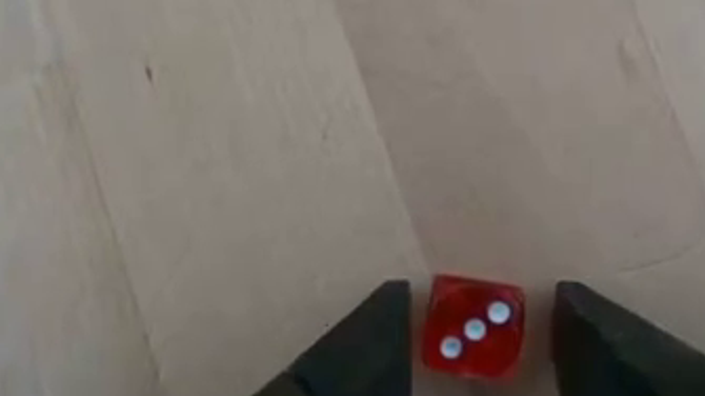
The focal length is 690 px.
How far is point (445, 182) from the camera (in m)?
0.109
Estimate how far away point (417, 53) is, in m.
0.110
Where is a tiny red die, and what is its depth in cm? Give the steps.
Pixel: (474, 325)
Edges: (427, 321), (522, 336)
Span in the image = sqrt((522 - 427)^2 + (336 - 321)^2) = 96 px
Real span ≈ 1.4 cm
Distance = focal length * real span / span in the image = 690 * 1.4 / 96 = 10.1 cm
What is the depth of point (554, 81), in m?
0.110
